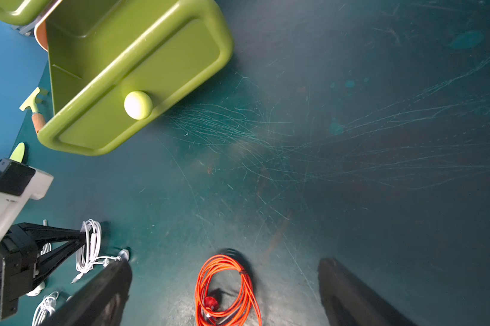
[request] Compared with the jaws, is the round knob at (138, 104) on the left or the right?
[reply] left
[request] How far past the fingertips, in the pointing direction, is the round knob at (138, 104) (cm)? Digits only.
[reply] 11.7
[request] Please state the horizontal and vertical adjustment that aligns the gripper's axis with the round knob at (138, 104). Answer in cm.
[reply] 7.3 to the left, 4.9 up
